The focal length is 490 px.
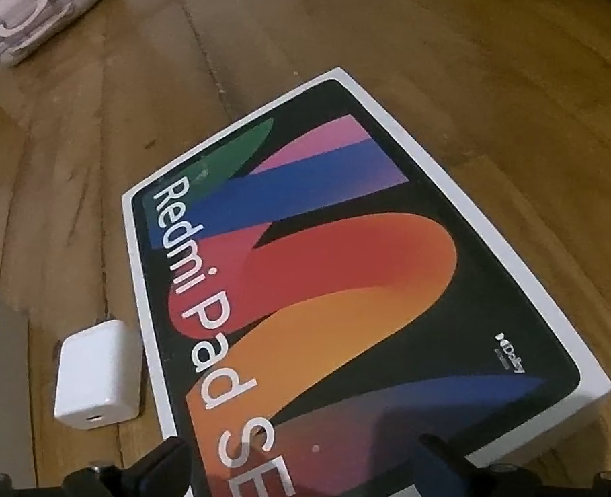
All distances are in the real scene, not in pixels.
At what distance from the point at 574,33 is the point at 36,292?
481mm

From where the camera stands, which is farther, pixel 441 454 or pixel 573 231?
pixel 573 231

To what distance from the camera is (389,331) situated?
0.636 ft

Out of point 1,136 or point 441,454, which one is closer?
point 441,454

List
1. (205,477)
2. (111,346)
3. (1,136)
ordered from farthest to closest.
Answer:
(1,136), (111,346), (205,477)

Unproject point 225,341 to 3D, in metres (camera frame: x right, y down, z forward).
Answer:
(-0.036, 0.041, 0.221)

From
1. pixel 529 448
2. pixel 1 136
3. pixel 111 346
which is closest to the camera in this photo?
pixel 529 448

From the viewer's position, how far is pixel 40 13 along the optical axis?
810mm

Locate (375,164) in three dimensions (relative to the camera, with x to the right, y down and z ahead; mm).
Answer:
(35, -43, 252)

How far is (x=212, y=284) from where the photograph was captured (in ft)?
0.804

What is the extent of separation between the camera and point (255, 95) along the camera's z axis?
16.41 inches

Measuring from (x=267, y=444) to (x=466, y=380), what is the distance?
0.261ft

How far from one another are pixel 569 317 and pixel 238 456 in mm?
159

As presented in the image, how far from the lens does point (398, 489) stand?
155 mm

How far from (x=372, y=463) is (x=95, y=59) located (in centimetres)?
70.9

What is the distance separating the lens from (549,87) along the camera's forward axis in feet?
0.986

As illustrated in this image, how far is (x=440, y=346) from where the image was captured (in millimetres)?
181

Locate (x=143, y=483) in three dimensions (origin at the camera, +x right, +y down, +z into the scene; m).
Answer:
(-0.037, 0.051, 0.099)

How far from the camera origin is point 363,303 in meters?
0.206

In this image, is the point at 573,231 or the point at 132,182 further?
the point at 132,182

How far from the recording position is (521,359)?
0.166 meters

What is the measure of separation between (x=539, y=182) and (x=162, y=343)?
218mm

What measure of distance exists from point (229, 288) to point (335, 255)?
0.177 feet
